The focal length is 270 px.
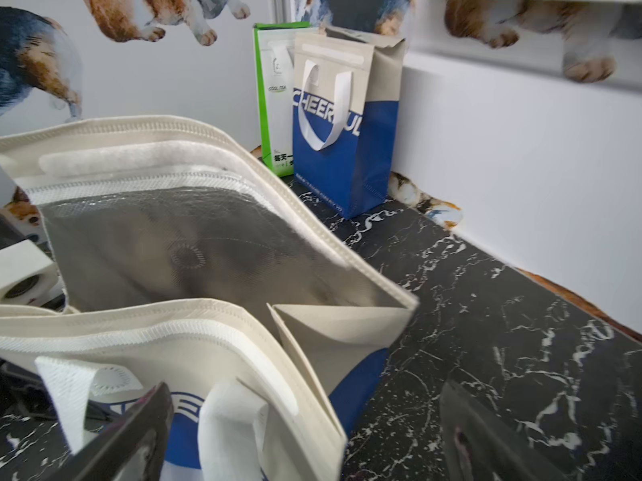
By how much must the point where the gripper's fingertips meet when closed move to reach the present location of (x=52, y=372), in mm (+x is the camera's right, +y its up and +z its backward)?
(-109, 0, -12)

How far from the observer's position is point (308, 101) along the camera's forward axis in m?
0.506

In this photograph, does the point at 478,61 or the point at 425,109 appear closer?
the point at 478,61

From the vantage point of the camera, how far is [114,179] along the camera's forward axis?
124 millimetres

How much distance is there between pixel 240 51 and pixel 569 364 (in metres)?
0.813

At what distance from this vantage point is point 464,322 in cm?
38.9

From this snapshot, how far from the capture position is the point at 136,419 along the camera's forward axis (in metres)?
0.069

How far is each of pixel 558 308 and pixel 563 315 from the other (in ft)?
0.038

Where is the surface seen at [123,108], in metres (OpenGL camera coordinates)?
(-0.415, 0.258, -0.546)

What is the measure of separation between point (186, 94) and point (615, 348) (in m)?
0.854

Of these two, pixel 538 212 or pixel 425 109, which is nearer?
pixel 538 212

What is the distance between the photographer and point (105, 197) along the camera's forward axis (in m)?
0.128

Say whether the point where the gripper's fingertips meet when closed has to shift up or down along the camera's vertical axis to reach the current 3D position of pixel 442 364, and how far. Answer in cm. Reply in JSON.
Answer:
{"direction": "down", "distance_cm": 9.5}

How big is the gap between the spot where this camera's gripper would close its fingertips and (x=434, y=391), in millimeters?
294

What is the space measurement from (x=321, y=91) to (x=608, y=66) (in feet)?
1.182

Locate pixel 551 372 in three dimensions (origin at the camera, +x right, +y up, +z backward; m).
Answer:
(0.282, -0.152, -0.344)

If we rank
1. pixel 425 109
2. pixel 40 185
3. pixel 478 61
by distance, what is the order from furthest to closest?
pixel 425 109 → pixel 478 61 → pixel 40 185

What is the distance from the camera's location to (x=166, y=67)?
561 millimetres

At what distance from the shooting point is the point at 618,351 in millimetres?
363

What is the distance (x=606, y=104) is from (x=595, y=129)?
0.026 meters

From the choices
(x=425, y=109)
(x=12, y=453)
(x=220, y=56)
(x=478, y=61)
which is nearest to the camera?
(x=12, y=453)

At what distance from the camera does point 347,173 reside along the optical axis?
48.5cm

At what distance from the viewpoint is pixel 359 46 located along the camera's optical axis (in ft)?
1.285

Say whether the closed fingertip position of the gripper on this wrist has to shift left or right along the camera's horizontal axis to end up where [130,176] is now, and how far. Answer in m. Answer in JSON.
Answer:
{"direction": "left", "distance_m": 0.087}

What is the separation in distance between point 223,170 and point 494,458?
0.438 ft

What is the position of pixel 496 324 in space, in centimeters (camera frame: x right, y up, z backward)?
(24.3, -10.9, -38.8)

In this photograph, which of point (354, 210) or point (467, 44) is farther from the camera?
point (354, 210)
